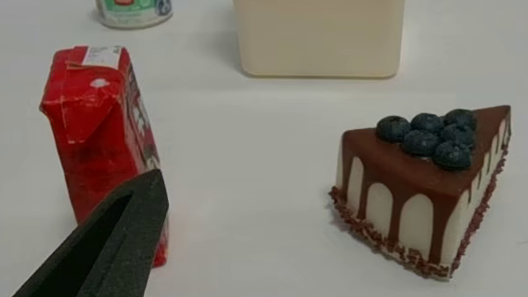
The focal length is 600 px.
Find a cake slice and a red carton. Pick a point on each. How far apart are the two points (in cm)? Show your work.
Cake slice: pixel (426, 187), depth ≈ 24.6 cm
Red carton: pixel (99, 128), depth ≈ 22.6 cm
Difference in the image plane ≈ 12.8 cm
Depth difference = 24.6 − 22.6 = 2.0 cm
Distance = √(difference in the image plane² + depth difference²) = √(12.8² + 2.0²) = 13.0 cm
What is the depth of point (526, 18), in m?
0.518
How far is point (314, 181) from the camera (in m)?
0.330
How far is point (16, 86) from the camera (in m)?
0.422
